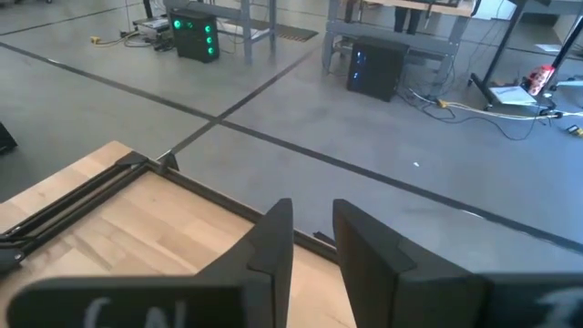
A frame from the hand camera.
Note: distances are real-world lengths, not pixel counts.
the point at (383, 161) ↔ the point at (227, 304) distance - 2.14 m
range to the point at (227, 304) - 0.04 m
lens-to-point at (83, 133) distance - 2.24 m
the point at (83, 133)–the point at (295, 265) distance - 2.32 m
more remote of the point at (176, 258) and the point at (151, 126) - the point at (151, 126)
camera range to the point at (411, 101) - 2.73 m
